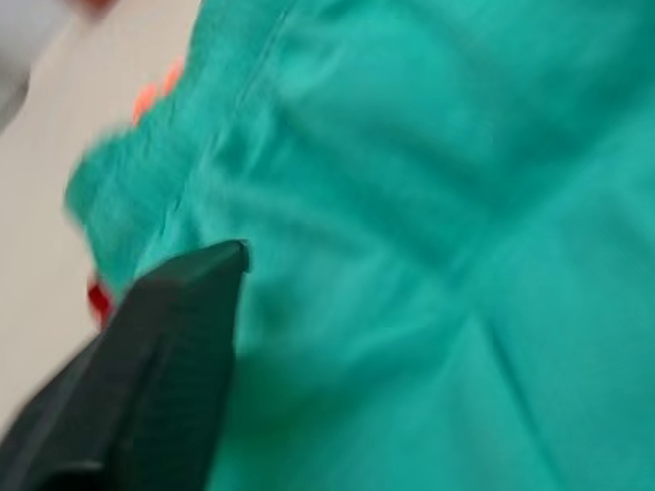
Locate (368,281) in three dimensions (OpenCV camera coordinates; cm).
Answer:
(0.7, 0.5, 9.8)

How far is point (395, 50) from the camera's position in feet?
0.361

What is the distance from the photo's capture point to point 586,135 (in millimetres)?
86

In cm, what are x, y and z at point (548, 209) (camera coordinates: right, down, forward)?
(3.2, -0.5, 8.7)

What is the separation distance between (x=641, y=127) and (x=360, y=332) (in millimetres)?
49

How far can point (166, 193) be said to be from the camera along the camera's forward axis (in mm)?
142

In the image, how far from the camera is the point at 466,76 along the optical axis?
0.099 metres

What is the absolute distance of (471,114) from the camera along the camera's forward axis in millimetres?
97

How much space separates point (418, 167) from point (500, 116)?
15 millimetres

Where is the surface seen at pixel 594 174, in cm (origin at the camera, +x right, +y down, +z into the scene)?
(3.7, -1.0, 8.3)

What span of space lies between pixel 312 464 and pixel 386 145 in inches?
1.99

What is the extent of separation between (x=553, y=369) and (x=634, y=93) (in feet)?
0.131

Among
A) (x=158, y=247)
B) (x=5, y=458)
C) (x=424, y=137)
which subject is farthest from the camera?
(x=158, y=247)

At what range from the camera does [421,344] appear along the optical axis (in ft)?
0.293

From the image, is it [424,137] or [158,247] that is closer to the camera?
[424,137]

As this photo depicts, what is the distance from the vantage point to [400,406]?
0.086 meters

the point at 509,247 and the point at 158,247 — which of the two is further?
the point at 158,247

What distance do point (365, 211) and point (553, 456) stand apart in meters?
0.049

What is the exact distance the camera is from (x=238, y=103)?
13.5 cm

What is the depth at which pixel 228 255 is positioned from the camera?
9.7 centimetres

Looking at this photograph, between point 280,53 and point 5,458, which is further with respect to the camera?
point 280,53

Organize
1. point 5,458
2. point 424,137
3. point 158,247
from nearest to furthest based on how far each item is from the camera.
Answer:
point 5,458 < point 424,137 < point 158,247
